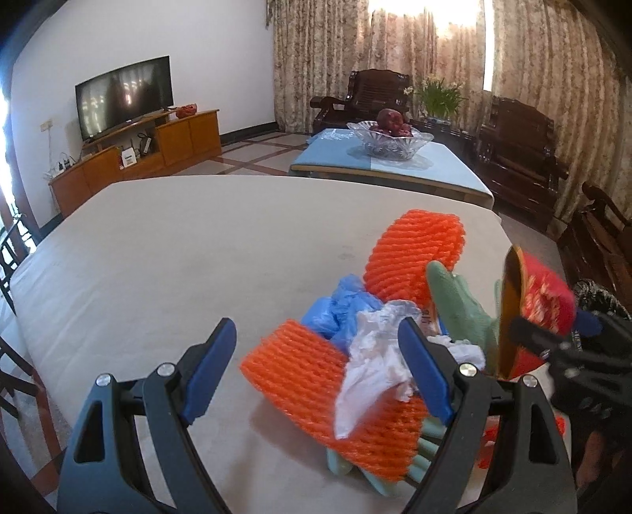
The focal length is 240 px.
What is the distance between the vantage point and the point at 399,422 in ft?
0.403

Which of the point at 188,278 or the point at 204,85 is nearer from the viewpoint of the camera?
the point at 188,278

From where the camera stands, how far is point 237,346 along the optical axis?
21.7 cm

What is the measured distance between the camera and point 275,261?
1.031 feet

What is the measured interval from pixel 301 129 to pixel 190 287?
361.1cm

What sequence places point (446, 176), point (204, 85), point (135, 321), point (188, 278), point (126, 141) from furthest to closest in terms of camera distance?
point (204, 85)
point (126, 141)
point (446, 176)
point (188, 278)
point (135, 321)

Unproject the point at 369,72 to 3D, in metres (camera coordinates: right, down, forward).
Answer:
(0.583, -2.113, 2.094)

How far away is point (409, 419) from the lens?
0.123m

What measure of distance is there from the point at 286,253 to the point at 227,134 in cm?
333.2

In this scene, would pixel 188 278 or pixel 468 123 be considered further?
pixel 468 123

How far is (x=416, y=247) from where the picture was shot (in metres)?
0.205

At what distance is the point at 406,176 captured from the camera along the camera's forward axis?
563mm

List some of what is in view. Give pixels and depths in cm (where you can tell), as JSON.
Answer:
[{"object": "green glove", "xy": [458, 308], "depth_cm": 16.5}, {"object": "crumpled blue plastic bag", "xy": [340, 308], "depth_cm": 20.3}, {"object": "orange foam net", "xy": [324, 380]}, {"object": "big beige counter", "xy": [166, 253], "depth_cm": 33.0}]

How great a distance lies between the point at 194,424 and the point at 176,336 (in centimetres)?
10.1

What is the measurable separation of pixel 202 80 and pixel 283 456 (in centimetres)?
344.1

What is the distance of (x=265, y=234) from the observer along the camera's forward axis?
0.361 meters

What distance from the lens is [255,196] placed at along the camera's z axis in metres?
0.463

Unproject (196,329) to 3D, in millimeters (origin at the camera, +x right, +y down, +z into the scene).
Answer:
(-131, 75, 230)
